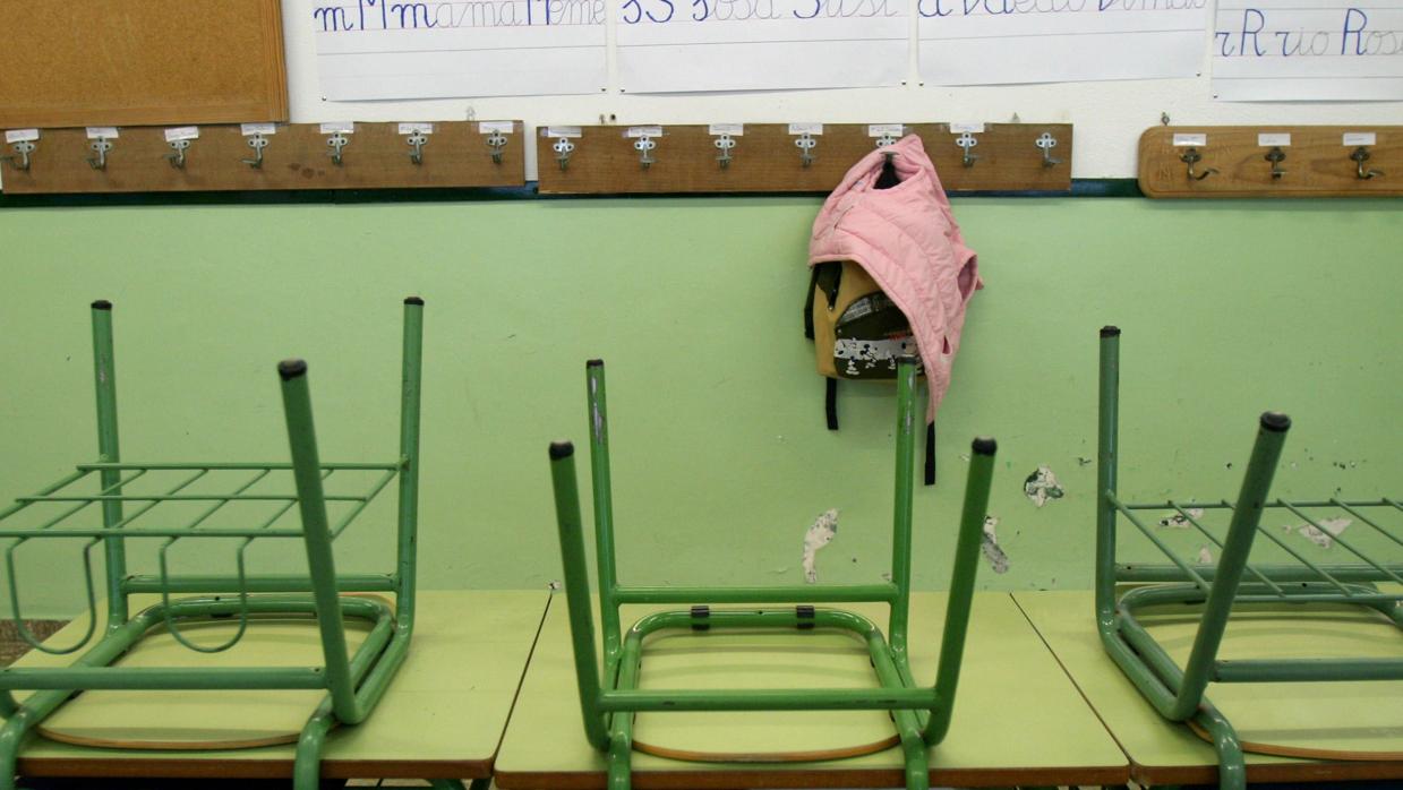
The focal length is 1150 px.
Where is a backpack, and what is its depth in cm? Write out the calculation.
Position in the image: (857, 325)
Endpoints: (849, 173), (927, 484)
Apparent span = √((927 - 849)² + (484 - 173)²) = 321 px
Actual span ≈ 52.4 cm
Distance = focal length × actual span / apparent span = 1150 × 52.4 / 321 = 187.7 cm
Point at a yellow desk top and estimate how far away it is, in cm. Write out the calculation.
Position in the image: (394, 735)
Endpoints: (24, 747), (521, 671)
Apparent span = √((521 - 24)² + (747 - 671)²) = 503 px
Actual span ≈ 67.9 cm
Distance = focal length × actual span / apparent span = 1150 × 67.9 / 503 = 155.2 cm
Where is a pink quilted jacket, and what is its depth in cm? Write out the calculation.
Position in the image: (904, 250)
Endpoints: (864, 157), (949, 387)
Apparent span = √((949 - 864)² + (387 - 157)²) = 245 px
Actual span ≈ 39.0 cm
Distance = focal length × actual span / apparent span = 1150 × 39.0 / 245 = 183.1 cm
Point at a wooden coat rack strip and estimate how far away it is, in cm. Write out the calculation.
Position in the image: (785, 162)
Endpoints: (540, 162), (1070, 153)
Apparent span = √((1070 - 540)² + (162 - 153)²) = 530 px
Actual span ≈ 88.8 cm
Distance = focal length × actual span / apparent span = 1150 × 88.8 / 530 = 192.7 cm
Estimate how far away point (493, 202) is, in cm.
196.5
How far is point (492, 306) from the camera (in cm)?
200.9
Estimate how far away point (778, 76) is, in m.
1.919
